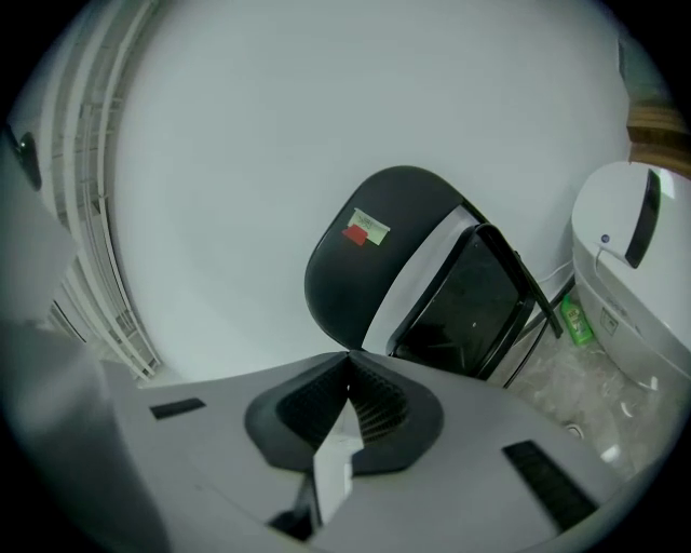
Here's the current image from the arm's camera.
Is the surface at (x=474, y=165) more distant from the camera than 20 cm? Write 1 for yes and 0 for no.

1

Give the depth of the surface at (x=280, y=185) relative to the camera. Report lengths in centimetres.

Estimated at 41.0 cm.

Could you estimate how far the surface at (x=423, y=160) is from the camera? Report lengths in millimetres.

Around 337 mm.

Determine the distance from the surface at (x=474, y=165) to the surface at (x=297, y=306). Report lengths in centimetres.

That's roughly 68.2 cm.

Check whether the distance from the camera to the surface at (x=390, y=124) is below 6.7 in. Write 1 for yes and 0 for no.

0

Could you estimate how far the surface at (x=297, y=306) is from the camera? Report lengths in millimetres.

Somewhere near 552 mm.

